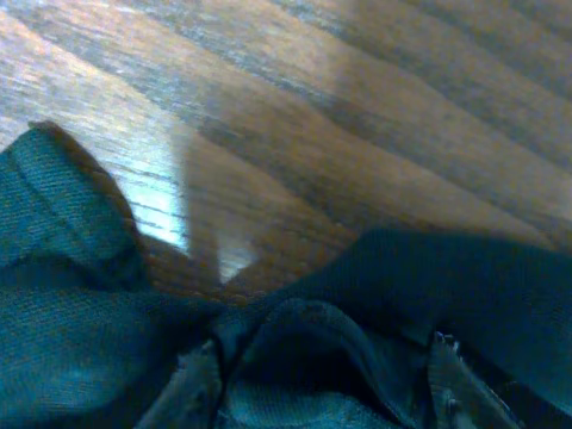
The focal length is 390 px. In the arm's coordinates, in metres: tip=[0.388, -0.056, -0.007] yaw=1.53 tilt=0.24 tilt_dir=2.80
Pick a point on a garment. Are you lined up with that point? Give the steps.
Garment: at (76, 350)
Where the gripper would land: (320, 351)
Offset right in the picture ≈ -0.053 m
Offset up in the picture ≈ 0.007 m
Picture right, in the arm's axes = (cos(yaw), sin(yaw)) = (cos(1.53), sin(1.53)) = (0.041, 0.999)
Picture up, in the arm's axes = (-sin(yaw), cos(yaw)) = (-0.999, 0.041)
Move = offset right · picture right + offset up · picture up = -0.053 · (0.041, 0.999) + 0.007 · (-0.999, 0.041) = (-0.009, -0.053) m
Target = tip + move = (0.388, -0.056) + (-0.009, -0.053) = (0.379, -0.109) m
Length of the move = √((-0.009)² + (-0.053)²) = 0.054 m
Lined up (within 0.02 m)? 0.054 ≥ 0.02, so no
